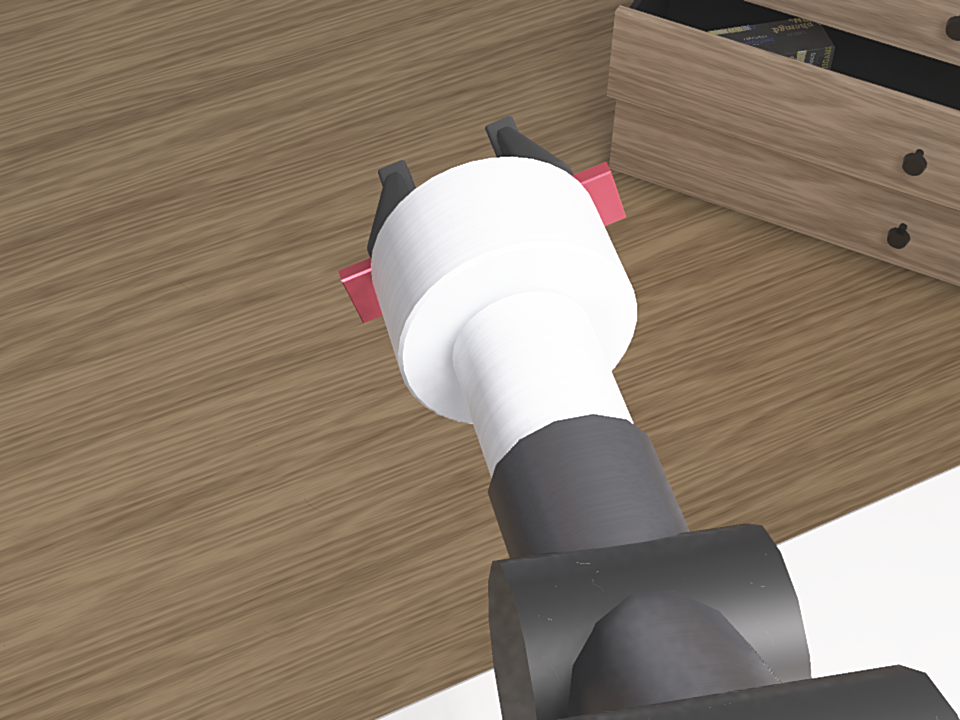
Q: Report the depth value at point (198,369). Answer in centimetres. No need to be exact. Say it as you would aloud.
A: Two hundred sixteen centimetres.
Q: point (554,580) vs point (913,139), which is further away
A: Point (913,139).
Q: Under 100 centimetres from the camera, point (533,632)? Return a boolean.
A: True
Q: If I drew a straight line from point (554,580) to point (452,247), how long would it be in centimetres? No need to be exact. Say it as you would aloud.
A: Thirteen centimetres.
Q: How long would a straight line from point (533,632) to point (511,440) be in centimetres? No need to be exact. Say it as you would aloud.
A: Eight centimetres.
